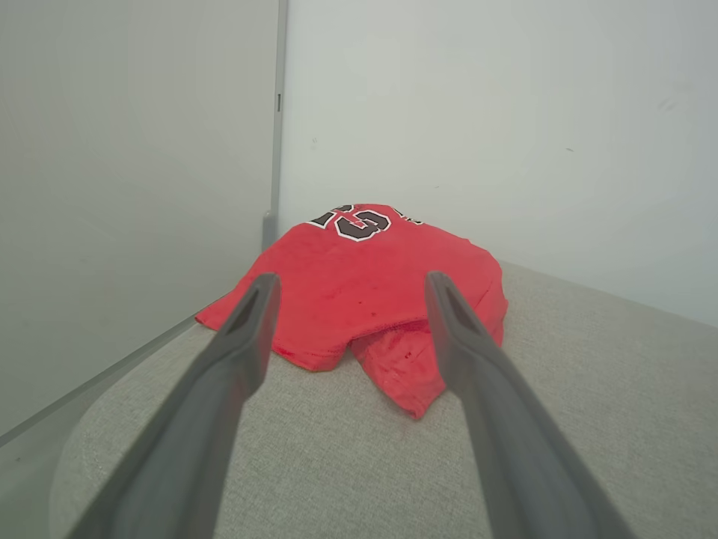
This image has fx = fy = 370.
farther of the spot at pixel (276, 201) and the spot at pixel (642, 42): spot at pixel (276, 201)
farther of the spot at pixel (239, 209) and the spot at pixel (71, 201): spot at pixel (239, 209)
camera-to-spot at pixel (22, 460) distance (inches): 21.4
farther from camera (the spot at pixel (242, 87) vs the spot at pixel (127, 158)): spot at pixel (242, 87)
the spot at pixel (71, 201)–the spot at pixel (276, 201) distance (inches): 18.5
